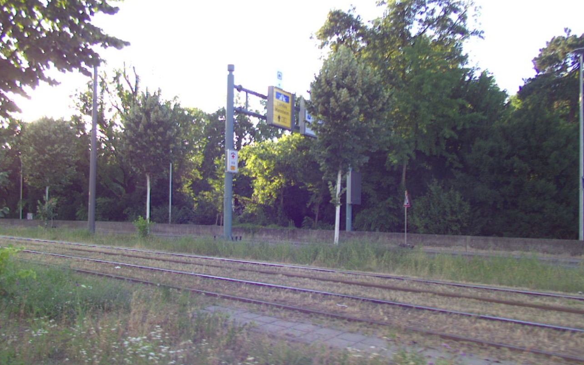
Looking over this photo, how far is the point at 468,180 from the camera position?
25.1 m

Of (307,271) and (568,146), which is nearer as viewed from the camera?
(307,271)

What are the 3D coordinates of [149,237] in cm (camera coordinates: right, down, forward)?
(-652, 244, 2017)

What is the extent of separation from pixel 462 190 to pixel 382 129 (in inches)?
458

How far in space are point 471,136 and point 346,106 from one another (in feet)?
54.2

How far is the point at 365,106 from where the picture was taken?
14929 millimetres

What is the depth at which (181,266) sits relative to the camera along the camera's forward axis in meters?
11.4

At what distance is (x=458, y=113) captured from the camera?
26.3m

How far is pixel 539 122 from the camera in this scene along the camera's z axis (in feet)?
78.1

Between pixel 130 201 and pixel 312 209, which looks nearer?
pixel 312 209

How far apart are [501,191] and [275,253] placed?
51.5ft

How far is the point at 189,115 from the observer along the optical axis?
40860mm

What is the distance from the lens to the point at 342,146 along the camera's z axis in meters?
15.3

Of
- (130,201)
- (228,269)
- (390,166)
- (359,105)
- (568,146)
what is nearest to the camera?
(228,269)

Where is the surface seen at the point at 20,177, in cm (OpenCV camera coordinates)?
(-3395, -68, 5367)

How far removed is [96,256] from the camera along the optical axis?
13.6m

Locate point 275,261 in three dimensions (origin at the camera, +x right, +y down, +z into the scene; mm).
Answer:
(-515, 2282, 13491)

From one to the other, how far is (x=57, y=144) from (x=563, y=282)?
87.4 ft

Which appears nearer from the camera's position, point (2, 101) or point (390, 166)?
point (2, 101)

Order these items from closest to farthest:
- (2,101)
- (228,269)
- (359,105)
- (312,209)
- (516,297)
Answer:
(2,101)
(516,297)
(228,269)
(359,105)
(312,209)

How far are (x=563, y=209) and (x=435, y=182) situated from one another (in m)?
8.94

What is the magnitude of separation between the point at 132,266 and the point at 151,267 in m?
0.47

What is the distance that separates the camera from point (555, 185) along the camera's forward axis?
22933 millimetres
